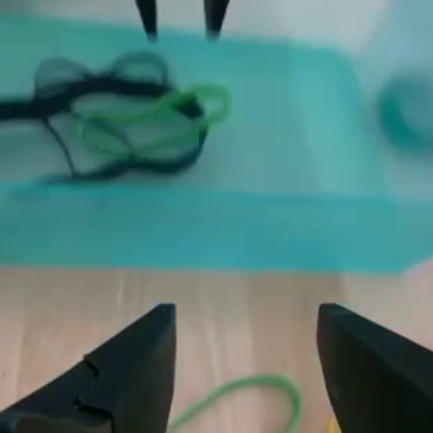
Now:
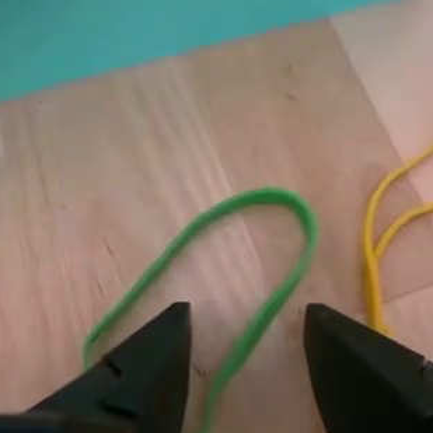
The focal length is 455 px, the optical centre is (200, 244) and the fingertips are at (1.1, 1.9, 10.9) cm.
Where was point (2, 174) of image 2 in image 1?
[116, 315]
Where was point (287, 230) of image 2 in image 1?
[283, 407]
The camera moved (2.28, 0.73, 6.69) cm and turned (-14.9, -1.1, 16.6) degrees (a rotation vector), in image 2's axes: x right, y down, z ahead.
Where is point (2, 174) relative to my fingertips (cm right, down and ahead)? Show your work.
Match in image 1: (116, 315)
Lens distortion: small
With the camera's turn undone = (116, 315) rotated by (14.9, 1.1, -16.6) degrees = (132, 217)
Parallax in x = 132 - 2 = 130 px
Pixels from centre = 132 - 200 = -68 px
Depth = (focal length · move right - pixels from centre · move ahead) / parallax = (455 · 2.28 - (-68) · 6.69) / 130 = (1037.4 - (-454.92)) / 130 = 1492.32 / 130 = 11.5 cm
Right of the camera = (x - centre x) · depth / focal length = (2 - 200) · 11.5 / 455 = -5.0 cm
Down from the camera = (y - centre y) · depth / focal length = (174 - 244) · 11.5 / 455 = -1.8 cm
From the fingertips = (right, down, depth) - fingertips = (-5.0, -1.8, 11.5) - (1.1, 1.9, 10.9) = (-6.1, -3.7, 0.6) cm
If I closed now, would that point be between the fingertips? no
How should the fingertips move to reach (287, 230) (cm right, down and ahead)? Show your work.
Match in image 1: (283, 407)
Lens distortion: small
With the camera's turn undone = (283, 407) rotated by (14.9, 1.1, -16.6) degrees = (312, 254)
Parallax in x = 312 - 287 = 25 px
Pixels from centre = 312 - 200 = 112 px
Depth = (focal length · move right - pixels from centre · move ahead) / parallax = (455 · 2.28 - 112 · 6.69) / 25 = (1037.4 - 749.28) / 25 = 288.12 / 25 = 11.5 cm
Right of the camera = (x - centre x) · depth / focal length = (287 - 200) · 11.5 / 455 = 2.2 cm
Down from the camera = (y - centre y) · depth / focal length = (230 - 244) · 11.5 / 455 = -0.4 cm
From the fingertips = (right, down, depth) - fingertips = (2.2, -0.4, 11.5) - (1.1, 1.9, 10.9) = (1.1, -2.3, 0.6) cm
If I closed now, would that point be between the fingertips? no
